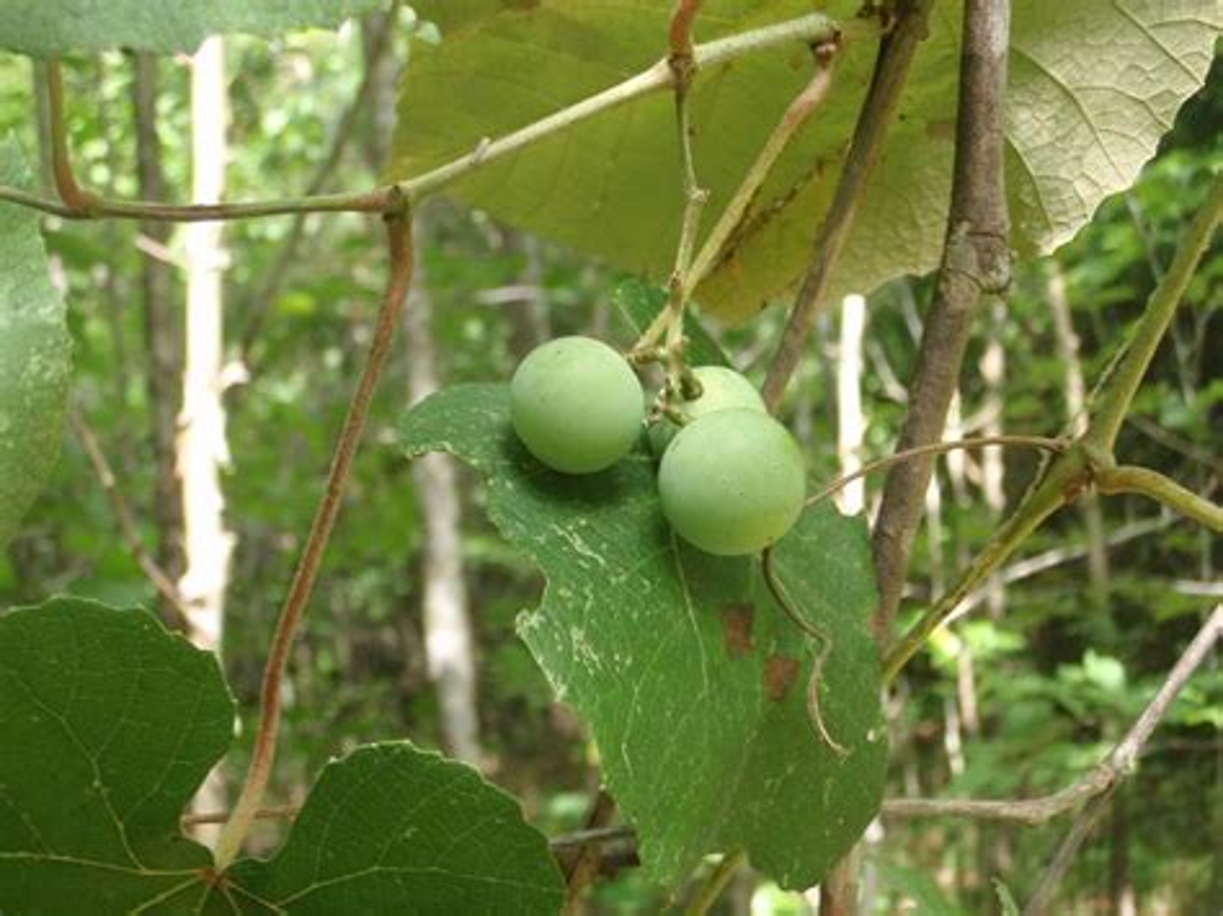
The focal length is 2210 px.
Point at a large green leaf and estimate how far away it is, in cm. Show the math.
Pixel: (690, 654)
Edge pixels: (447, 390), (850, 845)
Size in pixels = √((850 − 447)² + (845 − 390)²) = 608 px
Actual size ≈ 7.4 cm
Distance = focal length × actual size ÷ size in pixels = 2210 × 7.4 ÷ 608 = 26.9 cm
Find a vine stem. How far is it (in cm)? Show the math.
Pixel: (318, 540)
Edge pixels: (220, 870), (406, 210)
Size in pixels = √((406 − 220)² + (870 − 210)²) = 686 px
Actual size ≈ 7.8 cm
Distance = focal length × actual size ÷ size in pixels = 2210 × 7.8 ÷ 686 = 25.1 cm
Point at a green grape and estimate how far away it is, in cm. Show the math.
Pixel: (731, 481)
Edge pixels: (679, 532), (785, 429)
Size in pixels = √((785 − 679)² + (532 − 429)²) = 148 px
Actual size ≈ 1.7 cm
Distance = focal length × actual size ÷ size in pixels = 2210 × 1.7 ÷ 148 = 25.4 cm
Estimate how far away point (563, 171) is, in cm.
35.7
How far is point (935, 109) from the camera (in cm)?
34.5
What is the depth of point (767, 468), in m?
0.254
